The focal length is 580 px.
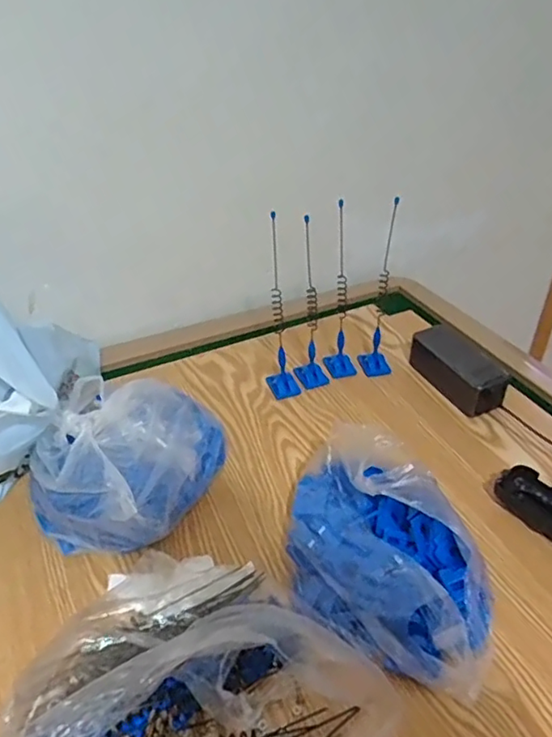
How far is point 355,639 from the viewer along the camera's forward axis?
0.473 meters

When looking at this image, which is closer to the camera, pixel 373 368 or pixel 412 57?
pixel 373 368

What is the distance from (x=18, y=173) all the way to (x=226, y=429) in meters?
0.516

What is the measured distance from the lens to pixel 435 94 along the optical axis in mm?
1357

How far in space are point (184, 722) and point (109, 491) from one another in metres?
0.185

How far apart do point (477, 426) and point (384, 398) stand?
0.115m

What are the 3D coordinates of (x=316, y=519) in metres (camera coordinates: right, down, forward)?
(0.038, 0.139, 0.537)

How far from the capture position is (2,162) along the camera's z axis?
84.3cm

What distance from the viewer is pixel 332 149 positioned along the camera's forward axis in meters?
1.470

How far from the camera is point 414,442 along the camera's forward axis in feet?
2.208

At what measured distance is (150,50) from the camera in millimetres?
1156

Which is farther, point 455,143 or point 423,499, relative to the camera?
point 455,143

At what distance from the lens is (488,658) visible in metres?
0.476

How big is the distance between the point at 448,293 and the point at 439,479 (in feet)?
3.583

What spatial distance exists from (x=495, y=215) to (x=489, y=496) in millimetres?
1042

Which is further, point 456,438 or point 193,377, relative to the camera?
point 193,377

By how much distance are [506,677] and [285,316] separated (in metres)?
0.430

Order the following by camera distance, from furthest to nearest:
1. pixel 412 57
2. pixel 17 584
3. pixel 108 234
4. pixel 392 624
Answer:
pixel 412 57 > pixel 108 234 > pixel 17 584 > pixel 392 624

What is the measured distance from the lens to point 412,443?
67.3 centimetres

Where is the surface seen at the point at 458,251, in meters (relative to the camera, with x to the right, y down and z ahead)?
(0.489, -0.314, 1.561)

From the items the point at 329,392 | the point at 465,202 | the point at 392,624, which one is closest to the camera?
the point at 392,624

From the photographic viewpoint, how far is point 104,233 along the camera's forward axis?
112.7cm

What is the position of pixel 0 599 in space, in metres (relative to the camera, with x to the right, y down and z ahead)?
(-0.246, 0.206, 0.520)
